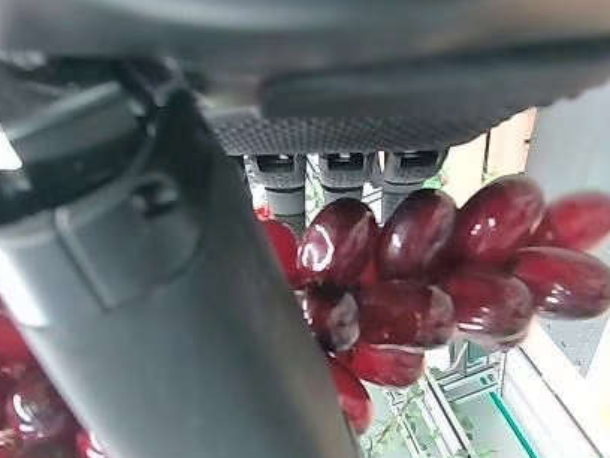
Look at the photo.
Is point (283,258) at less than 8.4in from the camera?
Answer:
Yep.
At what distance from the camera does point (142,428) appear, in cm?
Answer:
Around 5.8cm.
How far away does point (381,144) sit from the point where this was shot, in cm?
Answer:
Around 8.3cm.
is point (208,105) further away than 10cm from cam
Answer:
Nope.
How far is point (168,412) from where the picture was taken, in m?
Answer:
Around 0.058m.
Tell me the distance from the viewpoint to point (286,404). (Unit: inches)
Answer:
Around 2.6in.
